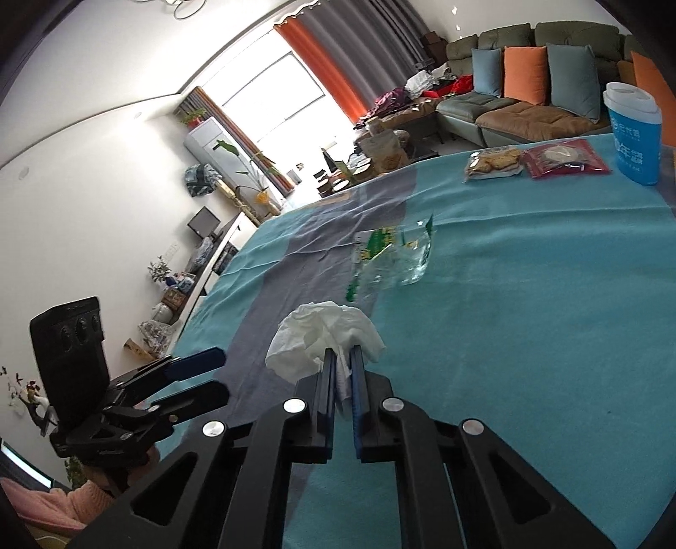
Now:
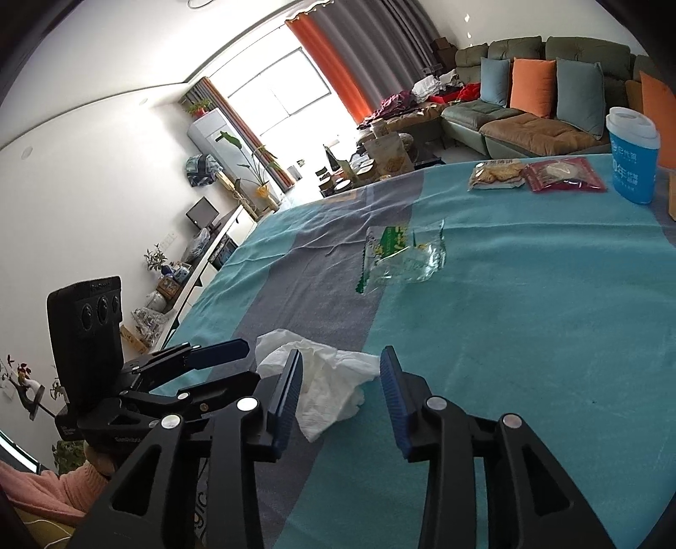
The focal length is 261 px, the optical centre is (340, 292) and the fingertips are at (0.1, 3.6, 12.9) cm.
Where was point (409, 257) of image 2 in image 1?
[400, 258]
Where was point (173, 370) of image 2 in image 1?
[156, 383]
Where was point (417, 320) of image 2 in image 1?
[413, 327]
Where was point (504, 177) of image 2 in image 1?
[500, 165]
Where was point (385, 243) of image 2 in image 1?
[373, 246]
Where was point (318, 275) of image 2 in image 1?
[310, 282]
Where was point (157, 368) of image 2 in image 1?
[140, 383]
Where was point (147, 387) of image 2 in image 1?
[132, 401]
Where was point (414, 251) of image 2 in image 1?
[405, 250]
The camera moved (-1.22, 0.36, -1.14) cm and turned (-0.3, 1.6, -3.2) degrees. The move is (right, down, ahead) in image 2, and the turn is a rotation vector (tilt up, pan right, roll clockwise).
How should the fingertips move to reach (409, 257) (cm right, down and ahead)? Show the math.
Same point in image 1: (400, 258)
Lens distortion: small
With the camera's turn undone = (400, 258) rotated by (0.3, -1.6, 3.2) degrees = (394, 260)
Parallax in x = 394 - 409 = -15 px
Pixels from centre = 394 - 340 = 54 px
Depth = (focal length · move right - pixels from centre · move ahead) / parallax = (261 · (-1.22) - 54 · (-1.14)) / (-15) = (-318.42 - (-61.56)) / (-15) = -256.86 / (-15) = 17.1 cm
Right of the camera ≈ 4.7 cm
Down from the camera ≈ -2.3 cm
Offset = (right, down, depth) - fingertips = (4.7, -2.3, 17.1) - (0.1, 3.6, 12.9) = (4.6, -5.9, 4.2) cm
Between the fingers? no
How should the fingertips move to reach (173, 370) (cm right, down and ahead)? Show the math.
Same point in image 1: (156, 383)
Lens distortion: too large to triangulate
Depth by eye ≈ 18.0 cm
Right of the camera ≈ -14.1 cm
Down from the camera ≈ 6.6 cm
Offset = (right, down, depth) - fingertips = (-14.1, 6.6, 18.0) - (0.1, 3.6, 12.9) = (-14.2, 3.0, 5.1) cm
Between the fingers? no
